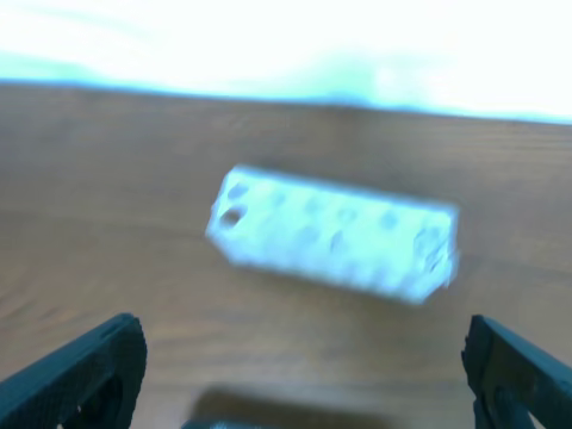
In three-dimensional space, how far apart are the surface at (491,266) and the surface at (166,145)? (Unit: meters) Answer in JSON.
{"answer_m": 0.360}
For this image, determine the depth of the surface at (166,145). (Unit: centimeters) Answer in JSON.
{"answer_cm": 44.5}
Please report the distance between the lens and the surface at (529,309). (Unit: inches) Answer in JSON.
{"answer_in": 12.9}
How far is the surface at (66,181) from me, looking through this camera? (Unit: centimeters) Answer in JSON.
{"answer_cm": 44.2}
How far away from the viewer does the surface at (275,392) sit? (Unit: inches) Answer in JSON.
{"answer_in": 12.9}
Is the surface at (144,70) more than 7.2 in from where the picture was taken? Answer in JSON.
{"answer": true}
